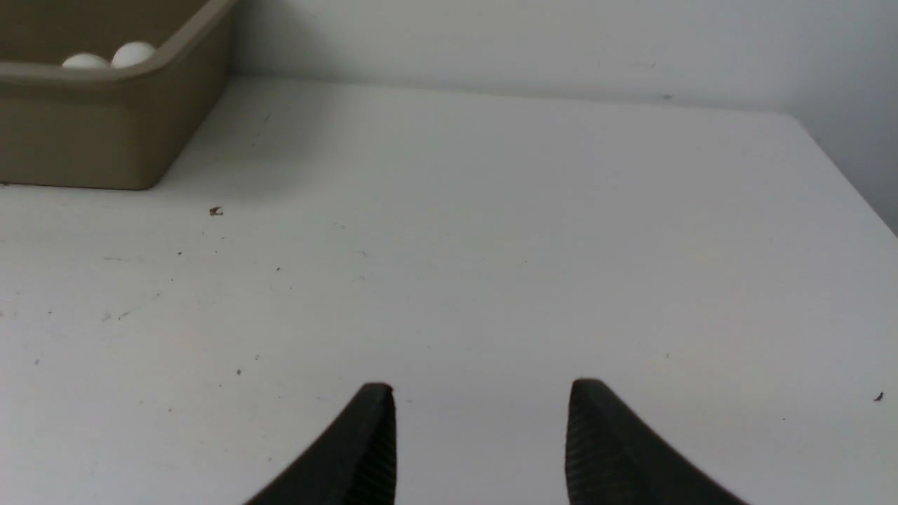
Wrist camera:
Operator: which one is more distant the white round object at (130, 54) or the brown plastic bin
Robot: white round object
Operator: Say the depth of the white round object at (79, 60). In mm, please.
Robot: 475
